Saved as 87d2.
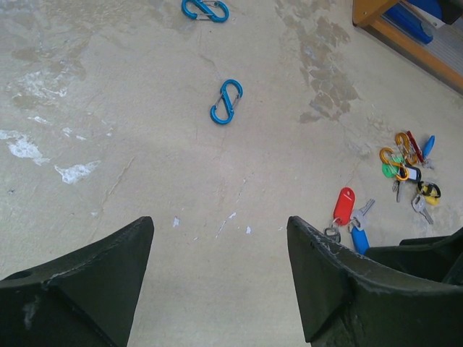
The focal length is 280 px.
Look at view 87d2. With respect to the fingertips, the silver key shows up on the right side of the frame.
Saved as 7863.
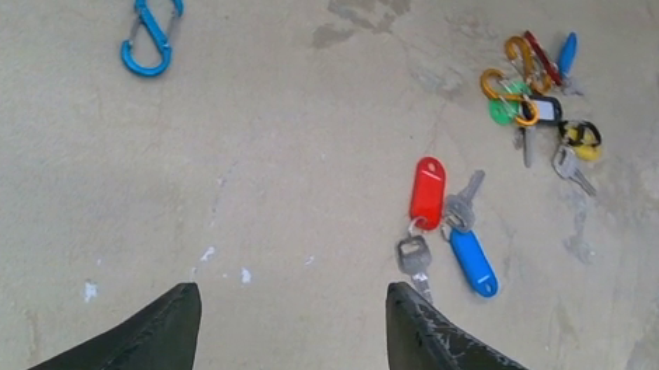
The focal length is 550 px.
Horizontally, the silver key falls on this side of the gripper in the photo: right
